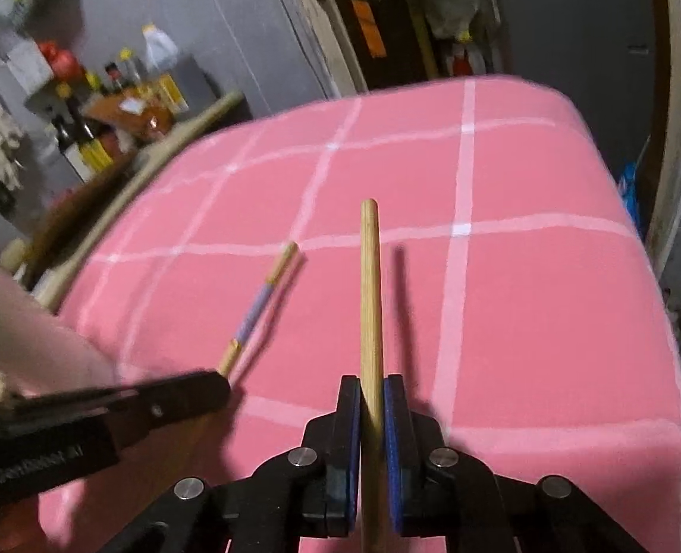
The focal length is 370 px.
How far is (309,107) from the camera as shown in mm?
376

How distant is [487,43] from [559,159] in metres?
1.43

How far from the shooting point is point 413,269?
0.18 m

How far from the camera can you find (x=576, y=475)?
92 mm

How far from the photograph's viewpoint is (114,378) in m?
0.22

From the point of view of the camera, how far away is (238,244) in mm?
252

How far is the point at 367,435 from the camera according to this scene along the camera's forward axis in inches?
4.09

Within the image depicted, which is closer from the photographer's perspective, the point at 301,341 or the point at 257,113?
the point at 301,341

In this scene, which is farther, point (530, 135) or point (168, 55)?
point (168, 55)

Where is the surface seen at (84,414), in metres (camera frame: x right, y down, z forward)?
(-0.083, 0.042, 0.089)

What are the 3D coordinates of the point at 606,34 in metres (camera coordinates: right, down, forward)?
(0.694, -0.669, 0.622)

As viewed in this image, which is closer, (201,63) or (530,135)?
(530,135)

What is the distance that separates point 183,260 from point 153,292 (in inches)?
1.37

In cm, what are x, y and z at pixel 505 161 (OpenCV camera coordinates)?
(10.0, -7.2, 20.2)

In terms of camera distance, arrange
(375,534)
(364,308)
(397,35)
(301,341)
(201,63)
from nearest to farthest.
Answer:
1. (375,534)
2. (364,308)
3. (301,341)
4. (201,63)
5. (397,35)

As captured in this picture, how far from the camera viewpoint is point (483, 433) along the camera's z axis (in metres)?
0.12

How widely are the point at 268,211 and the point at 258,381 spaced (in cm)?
13.5

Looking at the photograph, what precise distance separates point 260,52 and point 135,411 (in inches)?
29.79

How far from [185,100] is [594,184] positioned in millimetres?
765

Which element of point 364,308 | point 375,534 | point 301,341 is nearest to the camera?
point 375,534

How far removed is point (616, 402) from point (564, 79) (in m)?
1.03

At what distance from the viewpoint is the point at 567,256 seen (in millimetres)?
147

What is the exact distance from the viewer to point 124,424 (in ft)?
0.34
